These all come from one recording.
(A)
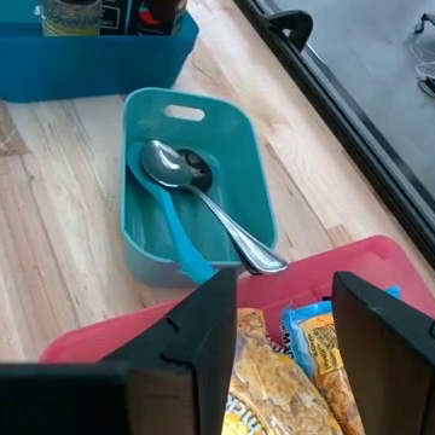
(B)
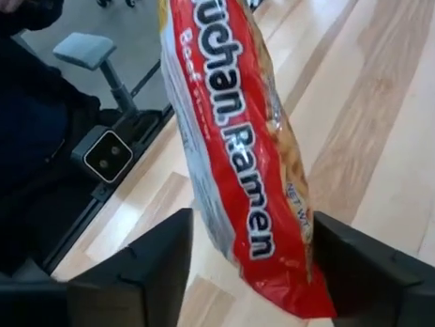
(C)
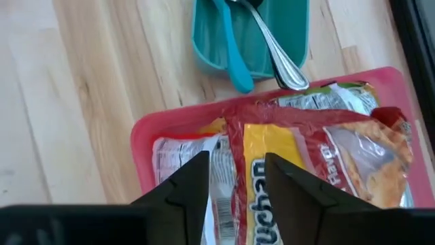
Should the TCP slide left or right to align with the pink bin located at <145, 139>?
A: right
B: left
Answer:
B
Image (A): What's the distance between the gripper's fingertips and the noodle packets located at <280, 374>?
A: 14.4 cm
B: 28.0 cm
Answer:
A
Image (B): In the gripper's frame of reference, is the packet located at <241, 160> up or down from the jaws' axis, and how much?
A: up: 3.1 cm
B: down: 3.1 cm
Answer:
A
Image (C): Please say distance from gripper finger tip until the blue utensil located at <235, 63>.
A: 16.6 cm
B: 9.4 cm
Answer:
B
